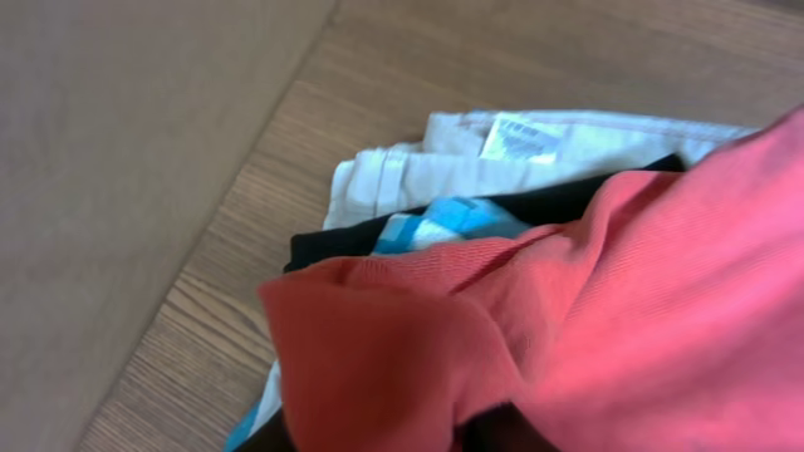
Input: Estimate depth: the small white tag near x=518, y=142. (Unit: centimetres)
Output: 22.4 centimeters
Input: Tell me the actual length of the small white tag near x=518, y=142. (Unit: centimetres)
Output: 3.8 centimeters
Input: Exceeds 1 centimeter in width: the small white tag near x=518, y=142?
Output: yes
